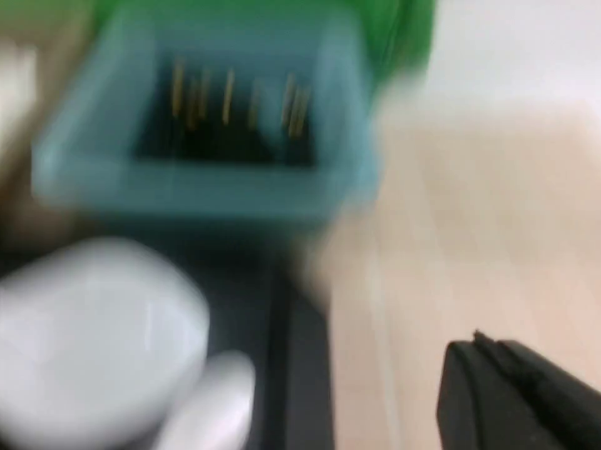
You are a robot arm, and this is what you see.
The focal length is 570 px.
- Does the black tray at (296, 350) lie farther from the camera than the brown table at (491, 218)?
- no
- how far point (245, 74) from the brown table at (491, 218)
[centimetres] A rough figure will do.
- approximately 28 cm
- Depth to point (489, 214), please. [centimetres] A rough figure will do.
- approximately 51 cm
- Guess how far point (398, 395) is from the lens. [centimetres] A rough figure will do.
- approximately 36 cm
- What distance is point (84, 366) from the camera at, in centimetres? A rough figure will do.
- approximately 35 cm
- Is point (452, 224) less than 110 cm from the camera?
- yes
